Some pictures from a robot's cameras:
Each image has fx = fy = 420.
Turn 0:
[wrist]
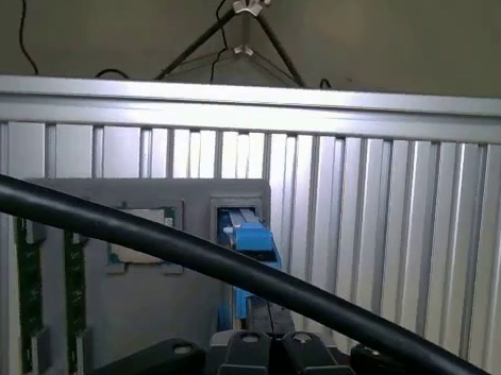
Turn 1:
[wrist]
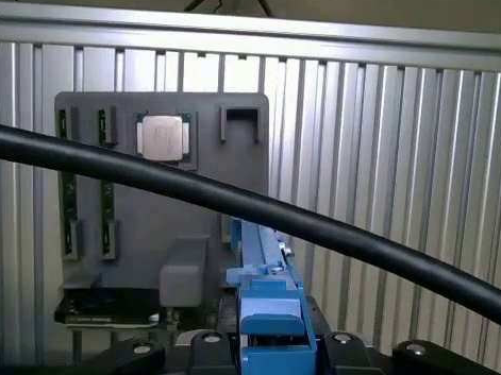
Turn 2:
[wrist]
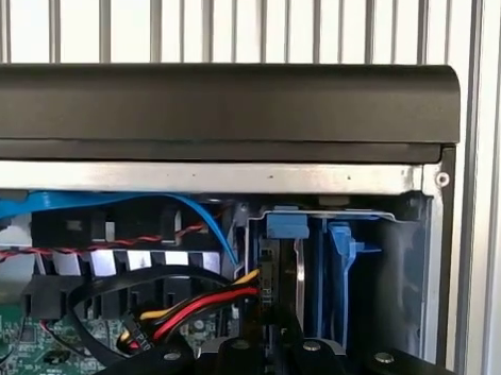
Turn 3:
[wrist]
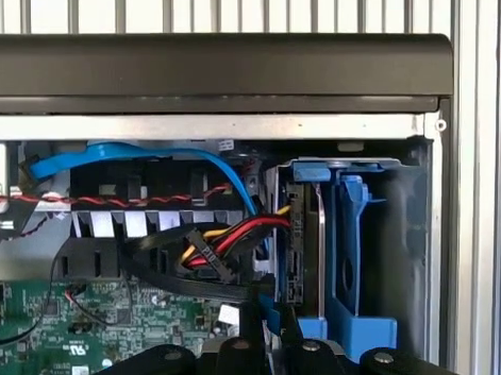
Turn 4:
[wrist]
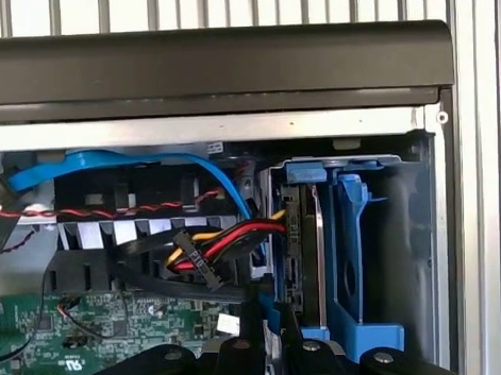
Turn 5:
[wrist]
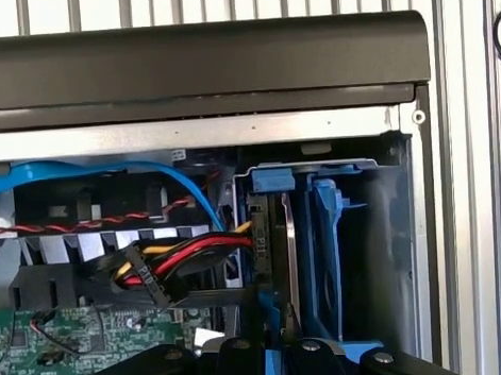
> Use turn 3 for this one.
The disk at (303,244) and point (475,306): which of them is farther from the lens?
point (475,306)
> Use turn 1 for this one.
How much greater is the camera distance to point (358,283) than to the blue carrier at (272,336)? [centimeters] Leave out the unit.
32.9
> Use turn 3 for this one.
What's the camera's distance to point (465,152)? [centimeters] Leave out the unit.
36.9
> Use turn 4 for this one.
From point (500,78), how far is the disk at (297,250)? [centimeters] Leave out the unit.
27.7
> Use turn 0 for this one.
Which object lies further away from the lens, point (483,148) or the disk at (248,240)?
point (483,148)
